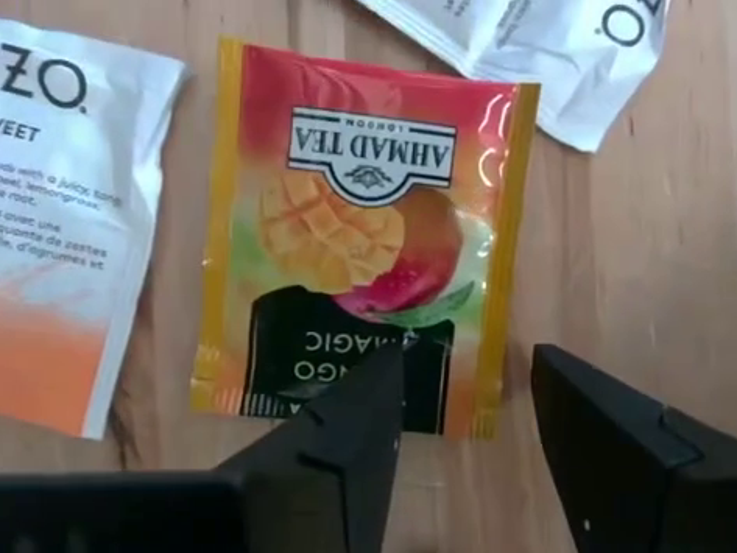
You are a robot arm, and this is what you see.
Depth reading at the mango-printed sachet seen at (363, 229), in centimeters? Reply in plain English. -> I'd say 10.2 cm.
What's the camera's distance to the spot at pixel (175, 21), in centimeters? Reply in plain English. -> Roughly 10.2 cm from the viewpoint.
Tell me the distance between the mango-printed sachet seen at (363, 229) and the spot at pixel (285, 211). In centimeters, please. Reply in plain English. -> Close to 1.6 cm.
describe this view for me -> A black two-finger gripper is over a wooden surface with an upside-down Ahmad Tea mango sachet in the middle and two mostly white packets partly in view at the left and top right.
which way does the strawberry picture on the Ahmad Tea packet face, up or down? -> no strawberry on it, it's a mango
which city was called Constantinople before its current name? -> Istanbul
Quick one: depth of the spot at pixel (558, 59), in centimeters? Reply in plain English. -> Looks like 9.8 cm.
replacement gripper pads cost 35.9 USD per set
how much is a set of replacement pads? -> 35.9 USD
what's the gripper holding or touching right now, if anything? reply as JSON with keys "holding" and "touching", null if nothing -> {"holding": null, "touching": null}
